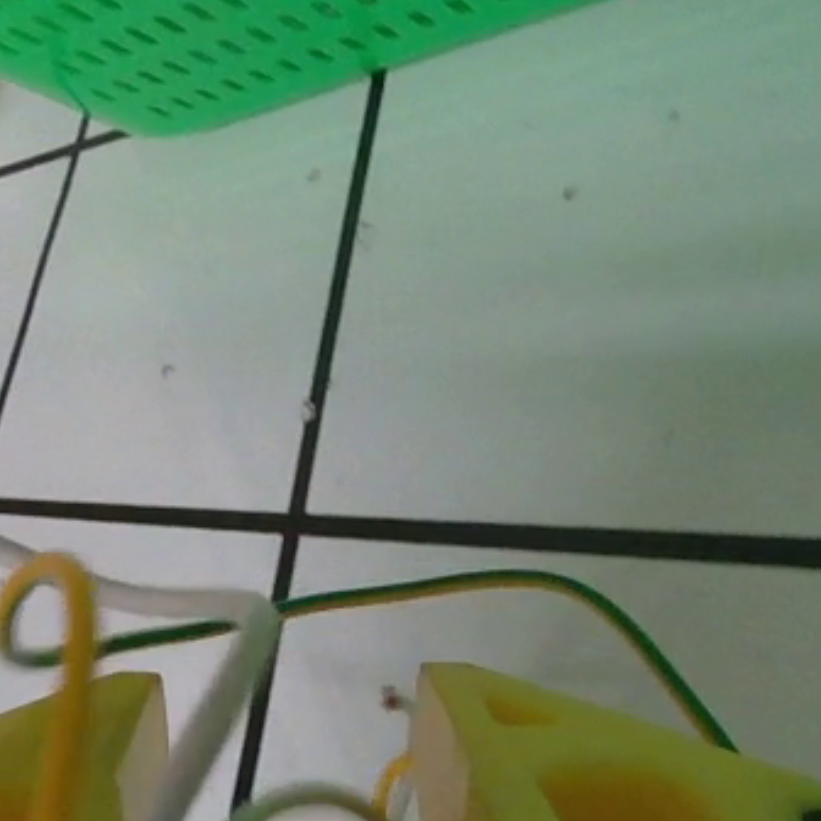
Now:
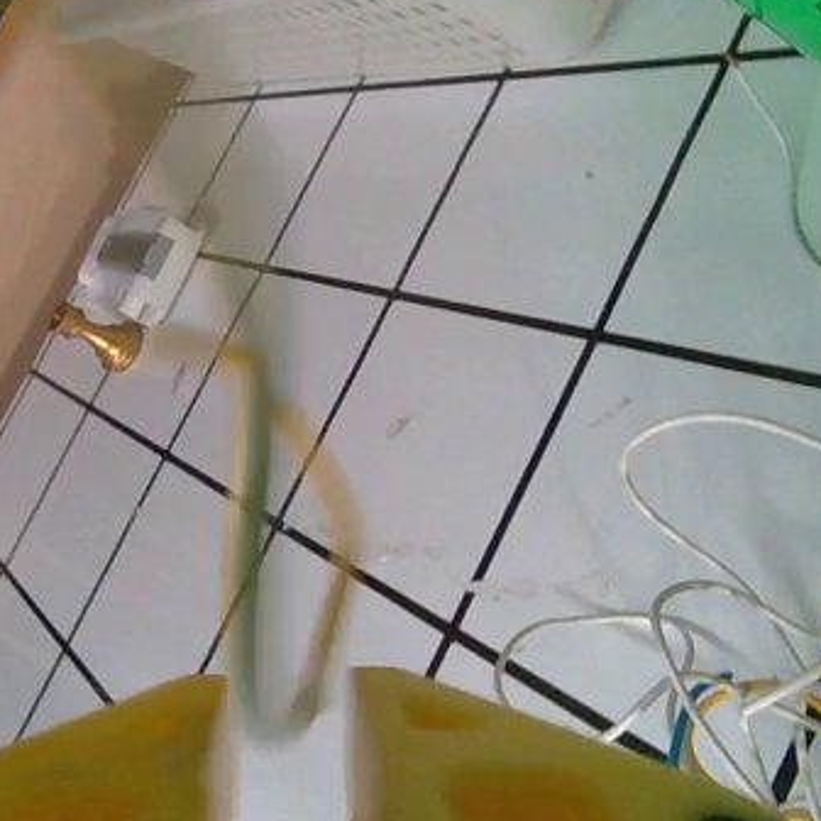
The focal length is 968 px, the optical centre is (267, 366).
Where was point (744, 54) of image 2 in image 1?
[87, 142]
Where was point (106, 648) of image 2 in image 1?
out of view
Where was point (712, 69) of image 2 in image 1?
[64, 164]
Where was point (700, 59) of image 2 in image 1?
[53, 155]
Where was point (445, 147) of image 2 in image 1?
out of view
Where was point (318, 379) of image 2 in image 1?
out of view
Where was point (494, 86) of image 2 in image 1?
out of view
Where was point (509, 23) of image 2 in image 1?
out of view
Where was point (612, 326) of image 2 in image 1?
out of view
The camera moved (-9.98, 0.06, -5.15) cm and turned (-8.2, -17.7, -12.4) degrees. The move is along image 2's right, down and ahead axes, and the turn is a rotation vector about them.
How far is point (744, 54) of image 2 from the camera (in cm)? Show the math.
Match in image 1: (87, 142)
Lens distortion: small
With the camera's turn undone = (87, 142) rotated by (8.2, 17.7, 12.4) degrees = (456, -12)
Shift in x = 456 - 744 = -288 px
Pixels from centre = 456 - 267 = 189 px
Depth = (focal length * move right - pixels from centre * move ahead) / shift = (968 * (-9.98) - 189 * (-5.15)) / (-288) = (-9660.64 - (-973.35)) / (-288) = -8687.29 / (-288) = 30.2 cm
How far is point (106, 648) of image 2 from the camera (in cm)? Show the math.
Match in image 1: out of view, so can't triangulate
Depth by eye ~ 42.2 cm
